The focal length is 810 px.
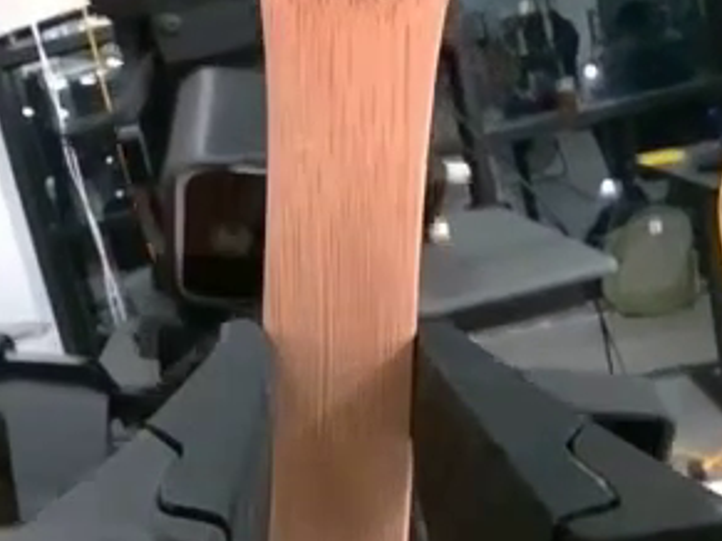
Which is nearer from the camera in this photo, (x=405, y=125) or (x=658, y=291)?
(x=405, y=125)

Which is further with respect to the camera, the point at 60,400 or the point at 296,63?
the point at 60,400

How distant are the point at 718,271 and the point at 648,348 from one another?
0.722 metres

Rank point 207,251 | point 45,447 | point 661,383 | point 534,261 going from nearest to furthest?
1. point 45,447
2. point 207,251
3. point 534,261
4. point 661,383

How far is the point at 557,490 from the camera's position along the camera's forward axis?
0.217 feet

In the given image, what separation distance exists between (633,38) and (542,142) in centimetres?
61.0

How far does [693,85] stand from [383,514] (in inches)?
157.01

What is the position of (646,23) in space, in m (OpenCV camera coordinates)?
(1.269, -1.114, 3.693)

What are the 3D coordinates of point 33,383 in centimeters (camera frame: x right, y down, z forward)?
(-6.9, 2.4, 16.5)

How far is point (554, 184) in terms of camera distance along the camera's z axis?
3803mm

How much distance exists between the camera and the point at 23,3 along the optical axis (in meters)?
3.295

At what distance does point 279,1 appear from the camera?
0.299 feet

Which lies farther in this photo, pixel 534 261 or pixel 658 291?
pixel 658 291

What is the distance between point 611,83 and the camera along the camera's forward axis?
3.732m

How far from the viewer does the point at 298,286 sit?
10.2 cm

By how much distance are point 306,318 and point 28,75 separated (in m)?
3.649

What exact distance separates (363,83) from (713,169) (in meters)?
2.681

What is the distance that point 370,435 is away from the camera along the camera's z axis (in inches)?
4.30

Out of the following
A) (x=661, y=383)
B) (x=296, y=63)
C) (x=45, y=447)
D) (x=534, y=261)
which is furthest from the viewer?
(x=661, y=383)

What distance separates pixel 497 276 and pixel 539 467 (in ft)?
3.734

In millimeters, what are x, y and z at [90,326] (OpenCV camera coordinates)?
(-1217, 251, 3526)

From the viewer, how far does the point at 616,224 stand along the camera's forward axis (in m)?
3.808

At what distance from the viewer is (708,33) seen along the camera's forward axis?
12.082 ft
